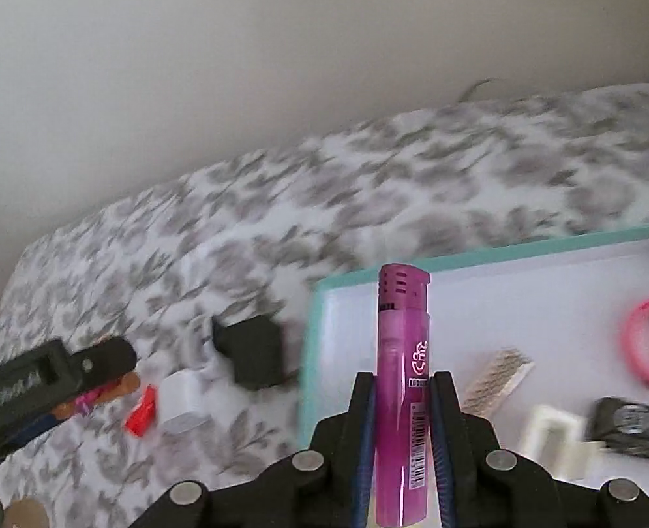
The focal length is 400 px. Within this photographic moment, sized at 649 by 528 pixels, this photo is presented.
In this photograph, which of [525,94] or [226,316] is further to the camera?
[525,94]

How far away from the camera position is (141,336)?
401mm

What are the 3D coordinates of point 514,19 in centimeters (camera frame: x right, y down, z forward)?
(20.8, -29.3, 37.1)

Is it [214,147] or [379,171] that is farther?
[214,147]

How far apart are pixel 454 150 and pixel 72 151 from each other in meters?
0.638

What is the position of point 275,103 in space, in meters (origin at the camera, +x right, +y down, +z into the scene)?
(-0.072, -0.215, 0.512)

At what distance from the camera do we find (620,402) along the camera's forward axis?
0.582 ft

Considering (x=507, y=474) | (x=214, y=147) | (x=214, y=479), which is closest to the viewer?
(x=507, y=474)

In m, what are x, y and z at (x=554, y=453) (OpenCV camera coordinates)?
(0.126, 0.108, 0.181)

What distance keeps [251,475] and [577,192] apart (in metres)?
0.366

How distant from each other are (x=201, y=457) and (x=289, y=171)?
328 millimetres

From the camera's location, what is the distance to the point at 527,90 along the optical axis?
427 mm

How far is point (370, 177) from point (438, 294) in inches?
6.58

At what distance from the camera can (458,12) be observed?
1.255ft

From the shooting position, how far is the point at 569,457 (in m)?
0.176

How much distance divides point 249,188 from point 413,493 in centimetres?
43.3

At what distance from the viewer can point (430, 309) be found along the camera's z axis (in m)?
0.296

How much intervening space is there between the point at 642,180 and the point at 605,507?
35.9 cm

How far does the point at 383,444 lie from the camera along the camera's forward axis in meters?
0.108

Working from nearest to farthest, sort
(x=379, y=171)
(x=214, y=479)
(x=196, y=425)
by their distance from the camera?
(x=214, y=479) → (x=196, y=425) → (x=379, y=171)

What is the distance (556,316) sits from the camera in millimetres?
251

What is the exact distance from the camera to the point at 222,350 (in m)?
0.338
